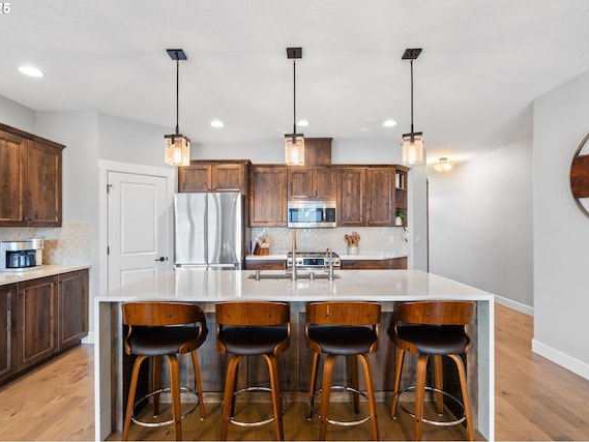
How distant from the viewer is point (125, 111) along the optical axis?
155 inches

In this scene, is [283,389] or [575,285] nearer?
[283,389]

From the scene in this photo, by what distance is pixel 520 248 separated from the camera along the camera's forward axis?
5010mm

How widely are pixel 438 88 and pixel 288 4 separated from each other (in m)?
1.90

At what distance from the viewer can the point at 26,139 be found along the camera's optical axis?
338 cm

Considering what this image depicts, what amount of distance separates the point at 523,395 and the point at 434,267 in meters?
5.17

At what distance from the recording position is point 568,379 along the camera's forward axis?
9.63 feet

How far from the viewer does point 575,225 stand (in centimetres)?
310

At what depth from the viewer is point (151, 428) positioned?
7.31 feet

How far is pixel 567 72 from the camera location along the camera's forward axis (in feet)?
9.72

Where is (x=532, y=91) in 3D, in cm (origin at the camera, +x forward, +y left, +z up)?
(336, -238, 130)

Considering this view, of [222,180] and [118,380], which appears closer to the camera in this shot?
[118,380]

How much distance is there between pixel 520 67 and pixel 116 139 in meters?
4.33

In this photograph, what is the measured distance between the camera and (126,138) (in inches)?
167

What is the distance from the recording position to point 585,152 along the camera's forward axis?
2.94 metres

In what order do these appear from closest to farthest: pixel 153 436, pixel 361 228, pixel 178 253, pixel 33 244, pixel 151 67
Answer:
pixel 153 436 → pixel 151 67 → pixel 33 244 → pixel 178 253 → pixel 361 228

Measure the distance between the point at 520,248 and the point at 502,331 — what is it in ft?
4.84

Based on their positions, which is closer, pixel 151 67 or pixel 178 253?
pixel 151 67

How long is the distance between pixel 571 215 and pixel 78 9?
4269mm

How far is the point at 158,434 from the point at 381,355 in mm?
1592

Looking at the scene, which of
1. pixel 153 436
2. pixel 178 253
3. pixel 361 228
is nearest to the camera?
pixel 153 436

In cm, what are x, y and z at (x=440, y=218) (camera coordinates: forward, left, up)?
(733, -319, 5)

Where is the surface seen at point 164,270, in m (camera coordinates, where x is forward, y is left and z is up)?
(4.52, 1.76, -0.67)
